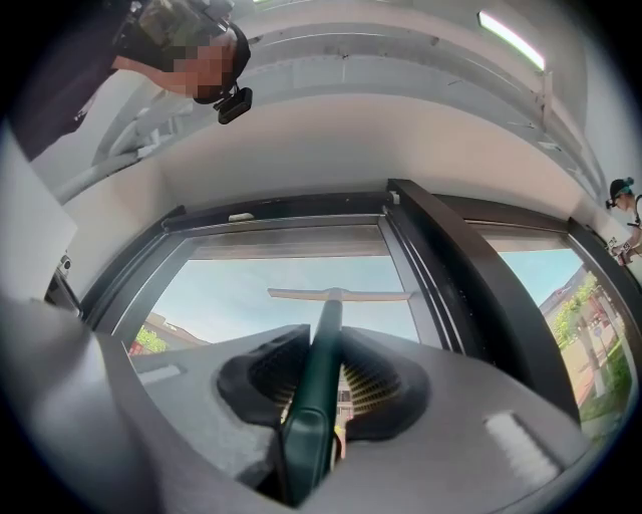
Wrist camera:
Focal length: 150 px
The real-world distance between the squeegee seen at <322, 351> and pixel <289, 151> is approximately 478 mm.
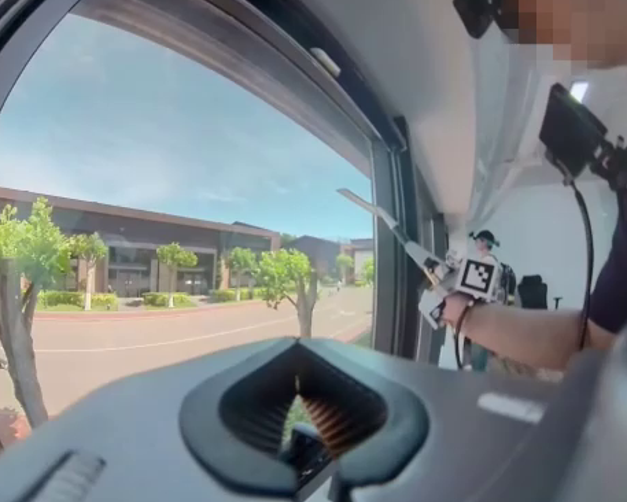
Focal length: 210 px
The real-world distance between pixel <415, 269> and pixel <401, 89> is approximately 517 mm.
